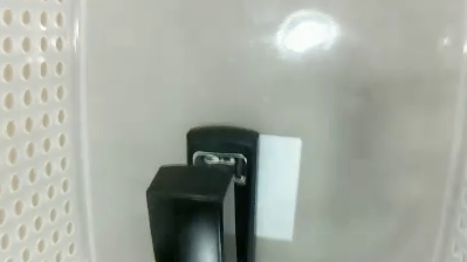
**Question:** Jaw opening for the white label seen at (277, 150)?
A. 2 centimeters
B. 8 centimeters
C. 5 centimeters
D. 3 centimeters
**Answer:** A.

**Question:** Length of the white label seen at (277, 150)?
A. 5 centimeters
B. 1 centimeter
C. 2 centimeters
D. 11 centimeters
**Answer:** A.

